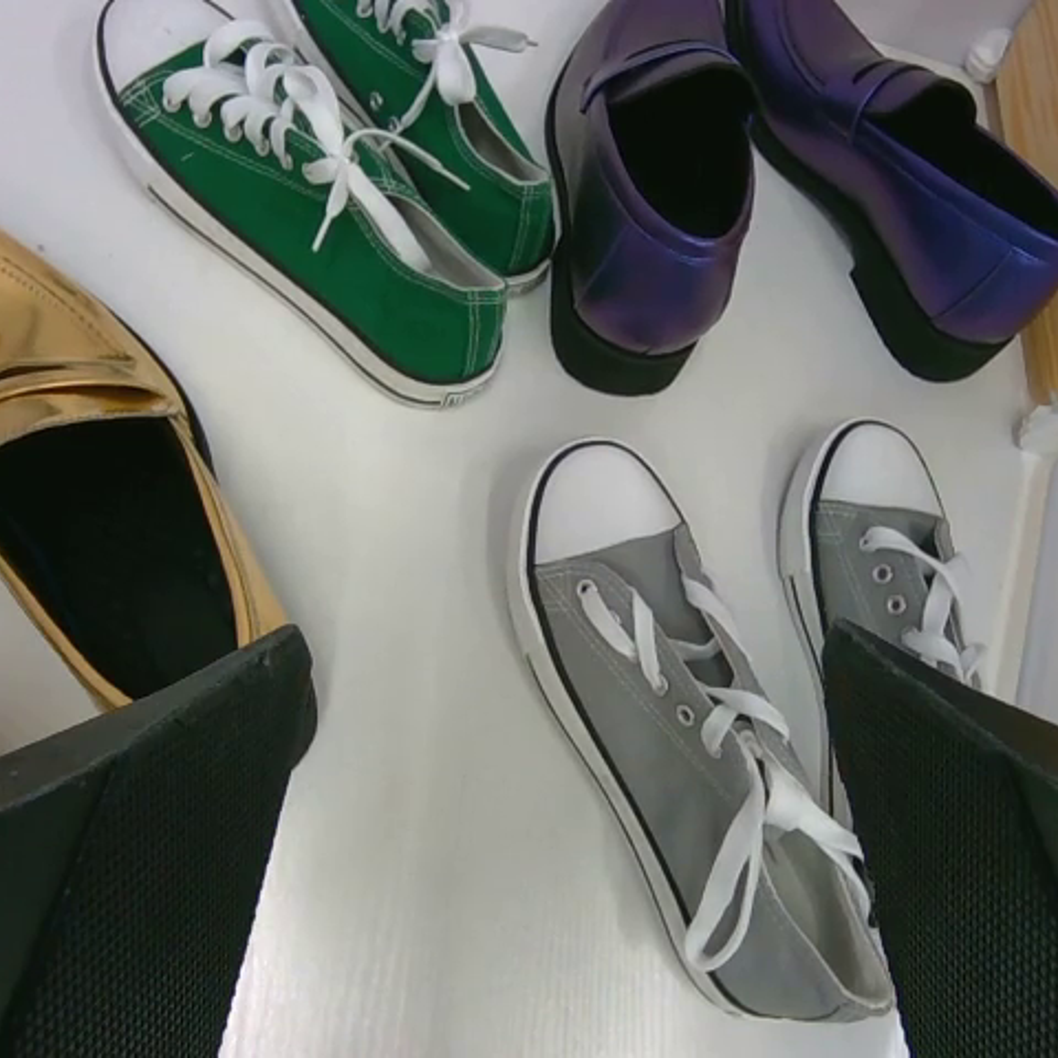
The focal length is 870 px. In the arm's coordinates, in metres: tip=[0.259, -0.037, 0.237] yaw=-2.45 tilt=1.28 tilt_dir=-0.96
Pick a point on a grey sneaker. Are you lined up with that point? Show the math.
Grey sneaker: pixel (627, 633)
Where the gripper would land if lowered vertically: (418, 786)
Error right in the picture ≈ 0.075 m
Error up in the picture ≈ 0.056 m
Picture right, in the arm's axes = (cos(yaw), sin(yaw)) = (cos(-2.45), sin(-2.45)) = (-0.770, -0.638)
Picture up, in the arm's axes = (-sin(yaw), cos(yaw)) = (0.638, -0.770)
Move = error right * picture right + error up * picture up = 0.075 * (-0.770, -0.638) + 0.056 * (0.638, -0.770) = (-0.022, -0.091) m
Goal = tip + move = (0.259, -0.037) + (-0.022, -0.091) = (0.237, -0.128) m
Distance to move = sqrt((-0.022)^2 + (-0.091)^2) = 0.094 m
Lined up (within 0.02 m)? 0.094 >= 0.02, so no
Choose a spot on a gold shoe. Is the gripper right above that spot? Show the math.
Gold shoe: pixel (49, 428)
Where the gripper would land if lowered vertically: (418, 786)
Error right in the picture ≈ -0.144 m
Error up in the picture ≈ 0.111 m
Picture right, in the arm's axes = (cos(yaw), sin(yaw)) = (cos(-2.45), sin(-2.45)) = (-0.770, -0.638)
Picture up, in the arm's axes = (-sin(yaw), cos(yaw)) = (0.638, -0.770)
Move = error right * picture right + error up * picture up = -0.144 * (-0.770, -0.638) + 0.111 * (0.638, -0.770) = (0.182, 0.006) m
Goal = tip + move = (0.259, -0.037) + (0.182, 0.006) = (0.441, -0.031) m
Distance to move = sqrt(0.182^2 + 0.006^2) = 0.182 m
Lined up (within 0.02 m)? 0.182 >= 0.02, so no
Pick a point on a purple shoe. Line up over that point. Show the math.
Purple shoe: pixel (964, 241)
Where the gripper would land if lowered vertically: (418, 786)
Error right in the picture ≈ 0.256 m
Error up in the picture ≈ 0.268 m
Picture right, in the arm's axes = (cos(yaw), sin(yaw)) = (cos(-2.45), sin(-2.45)) = (-0.770, -0.638)
Picture up, in the arm's axes = (-sin(yaw), cos(yaw)) = (0.638, -0.770)
Move = error right * picture right + error up * picture up = 0.256 * (-0.770, -0.638) + 0.268 * (0.638, -0.770) = (-0.026, -0.370) m
Goal = tip + move = (0.259, -0.037) + (-0.026, -0.370) = (0.233, -0.407) m
Distance to move = sqrt((-0.026)^2 + (-0.370)^2) = 0.371 m
Lined up before moving (within 0.02 m)? 0.371 >= 0.02, so no
